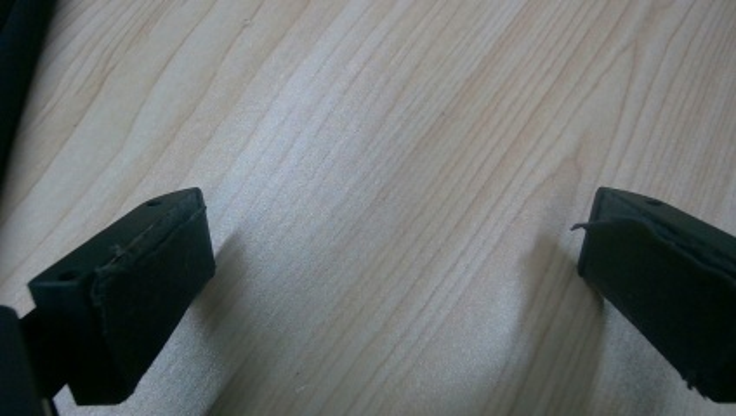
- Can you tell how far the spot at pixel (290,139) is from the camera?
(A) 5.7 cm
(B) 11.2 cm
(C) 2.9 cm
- B
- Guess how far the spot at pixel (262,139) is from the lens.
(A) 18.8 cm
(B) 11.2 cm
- B
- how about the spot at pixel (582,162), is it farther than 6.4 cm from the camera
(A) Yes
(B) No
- A
